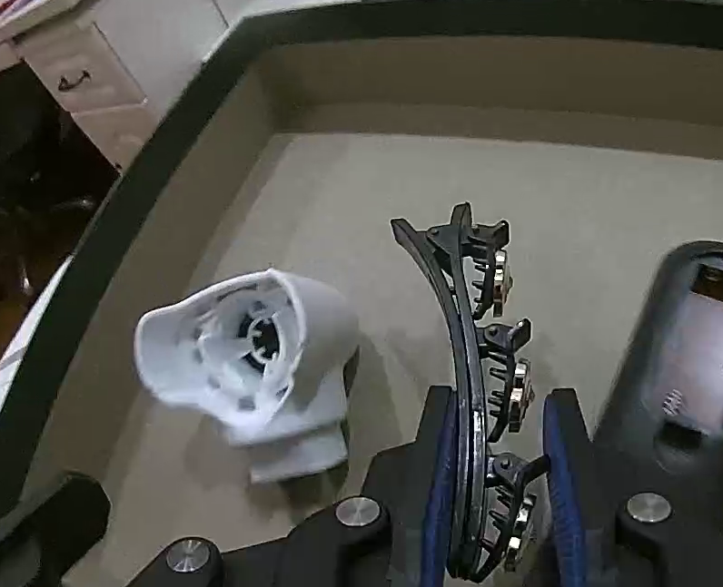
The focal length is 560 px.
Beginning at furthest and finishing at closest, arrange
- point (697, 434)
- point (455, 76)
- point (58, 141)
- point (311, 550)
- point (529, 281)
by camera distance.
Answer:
point (58, 141), point (455, 76), point (529, 281), point (697, 434), point (311, 550)

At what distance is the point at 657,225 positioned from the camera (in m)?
0.164

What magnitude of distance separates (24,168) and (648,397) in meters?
1.676

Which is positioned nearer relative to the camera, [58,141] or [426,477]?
[426,477]

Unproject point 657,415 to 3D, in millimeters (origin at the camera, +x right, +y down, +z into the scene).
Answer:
(71, 31, 122)

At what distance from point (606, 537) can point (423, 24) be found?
7.37 inches

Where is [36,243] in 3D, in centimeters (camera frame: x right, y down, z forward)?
(-108.6, -14.2, 161.9)

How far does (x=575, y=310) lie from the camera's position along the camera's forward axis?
162 millimetres

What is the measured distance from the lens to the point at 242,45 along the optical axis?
9.13 inches

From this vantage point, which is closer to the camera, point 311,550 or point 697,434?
point 311,550

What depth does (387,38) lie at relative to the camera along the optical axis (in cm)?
20.8

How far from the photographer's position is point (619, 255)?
6.48 inches

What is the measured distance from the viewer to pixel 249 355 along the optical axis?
16.0 centimetres

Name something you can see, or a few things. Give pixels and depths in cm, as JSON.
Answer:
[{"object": "white plastic housing", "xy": [254, 362], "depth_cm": 15.9}, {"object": "curved black hair clip", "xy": [481, 335], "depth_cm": 12.7}]

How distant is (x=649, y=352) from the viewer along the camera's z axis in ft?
0.433

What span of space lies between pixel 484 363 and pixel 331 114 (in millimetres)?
162

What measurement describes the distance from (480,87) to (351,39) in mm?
58

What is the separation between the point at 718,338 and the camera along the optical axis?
0.125 m
